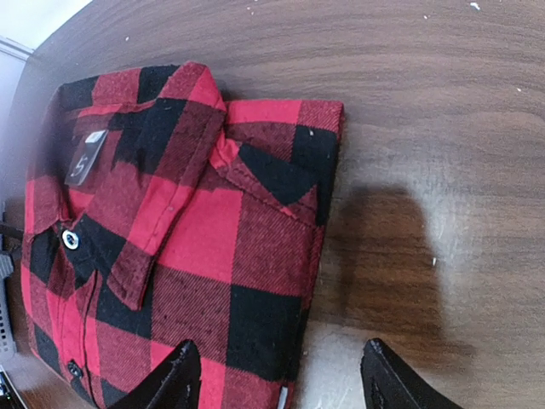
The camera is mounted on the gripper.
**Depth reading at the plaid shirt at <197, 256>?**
About 11.9 cm

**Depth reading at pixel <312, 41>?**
About 14.0 cm

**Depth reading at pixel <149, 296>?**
About 12.1 cm

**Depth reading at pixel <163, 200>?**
About 12.5 cm

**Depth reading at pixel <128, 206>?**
About 12.8 cm

